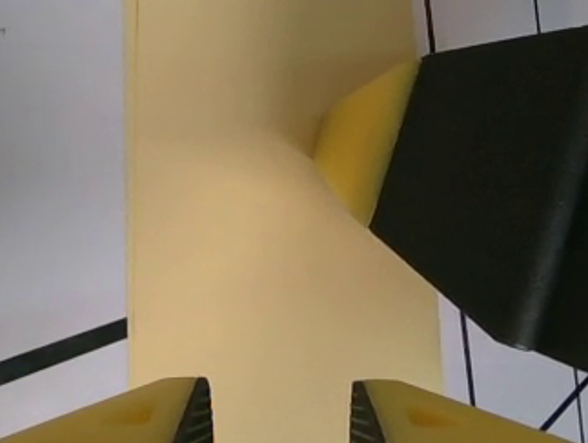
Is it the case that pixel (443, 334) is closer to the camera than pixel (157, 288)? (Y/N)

N

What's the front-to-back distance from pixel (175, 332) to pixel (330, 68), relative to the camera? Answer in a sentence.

Depth difference is 4.2 cm.

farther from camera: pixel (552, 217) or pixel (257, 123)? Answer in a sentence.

I'd go with pixel (257, 123).

